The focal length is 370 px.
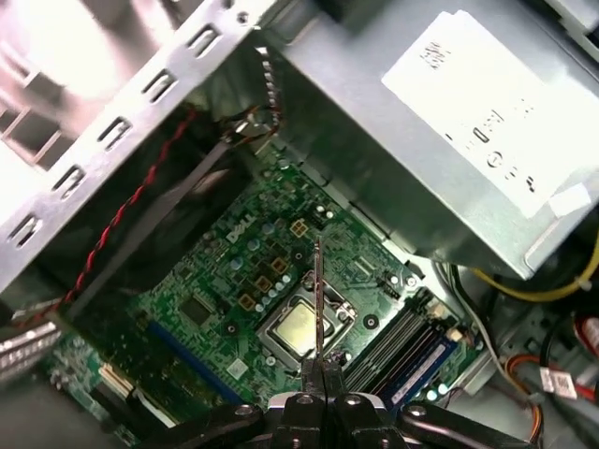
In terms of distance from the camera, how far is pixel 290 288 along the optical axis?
0.28 meters

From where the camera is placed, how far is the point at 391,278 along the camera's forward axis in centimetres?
28.4

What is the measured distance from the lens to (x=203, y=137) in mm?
144

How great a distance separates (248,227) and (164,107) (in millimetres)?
163

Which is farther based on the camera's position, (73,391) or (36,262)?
(73,391)

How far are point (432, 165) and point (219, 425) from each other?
114 millimetres

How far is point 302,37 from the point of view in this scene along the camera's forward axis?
141mm

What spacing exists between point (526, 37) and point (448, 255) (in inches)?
4.20

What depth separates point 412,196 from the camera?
6.49 inches

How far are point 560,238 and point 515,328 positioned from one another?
7.19 inches

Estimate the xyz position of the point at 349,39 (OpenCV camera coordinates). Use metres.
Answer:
(0.020, -0.073, 0.141)

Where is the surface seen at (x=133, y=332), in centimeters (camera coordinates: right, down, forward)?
(-11.1, 7.0, 24.9)

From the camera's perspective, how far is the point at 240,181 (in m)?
0.22

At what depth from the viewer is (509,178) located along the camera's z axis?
0.14 meters

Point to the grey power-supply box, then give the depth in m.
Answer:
(448, 139), 0.142 m

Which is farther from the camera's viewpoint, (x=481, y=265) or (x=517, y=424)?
(x=517, y=424)

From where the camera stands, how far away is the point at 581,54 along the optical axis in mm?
141

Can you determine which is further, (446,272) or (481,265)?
(446,272)

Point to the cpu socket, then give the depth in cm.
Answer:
[301, 328], 27.6 cm
